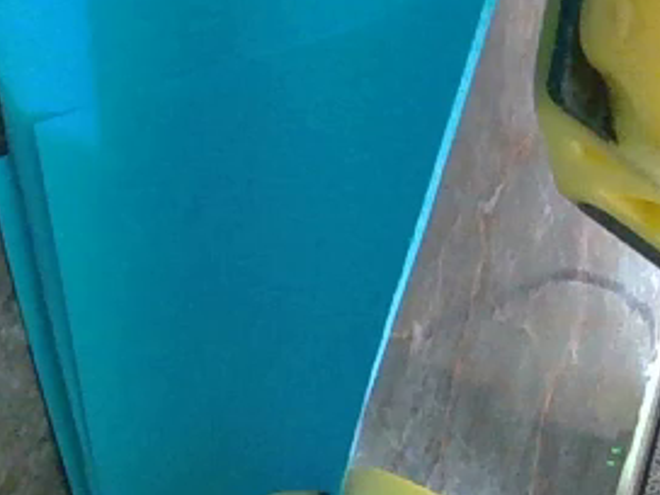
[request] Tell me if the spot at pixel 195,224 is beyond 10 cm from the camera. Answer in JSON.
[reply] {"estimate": false}
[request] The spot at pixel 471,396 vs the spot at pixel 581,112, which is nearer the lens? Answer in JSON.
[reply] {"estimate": "spot at pixel 581,112"}
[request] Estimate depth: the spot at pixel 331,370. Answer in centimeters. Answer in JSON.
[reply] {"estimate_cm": 8.6}
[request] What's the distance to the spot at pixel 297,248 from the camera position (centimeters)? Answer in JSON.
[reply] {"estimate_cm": 8.2}
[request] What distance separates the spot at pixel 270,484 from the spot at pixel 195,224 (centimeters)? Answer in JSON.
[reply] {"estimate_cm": 2.6}
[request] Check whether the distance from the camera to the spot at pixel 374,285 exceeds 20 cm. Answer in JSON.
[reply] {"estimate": false}
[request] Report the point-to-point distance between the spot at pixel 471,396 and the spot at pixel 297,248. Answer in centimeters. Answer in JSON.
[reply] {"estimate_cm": 10.6}
